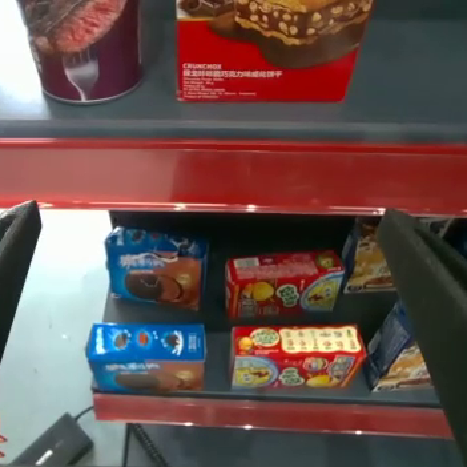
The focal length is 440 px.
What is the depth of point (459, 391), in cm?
9.1
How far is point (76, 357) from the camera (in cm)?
124.5
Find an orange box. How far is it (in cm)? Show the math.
Pixel: (288, 357)
Edge pixels: (233, 357), (364, 355)
Size in pixels = √((364 - 233)² + (357 - 355)²) = 131 px
Real size ≈ 14.9 cm
Distance from the camera = focal length · real size / size in pixels = 440 · 14.9 / 131 = 50.0 cm
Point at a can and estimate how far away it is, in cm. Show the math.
Pixel: (84, 31)
Edge pixels: (32, 51), (140, 51)
Size in pixels = 140 - 32 = 108 px
Real size ≈ 6.0 cm
Distance from the camera = focal length · real size / size in pixels = 440 · 6.0 / 108 = 24.4 cm
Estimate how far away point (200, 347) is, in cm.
50.1
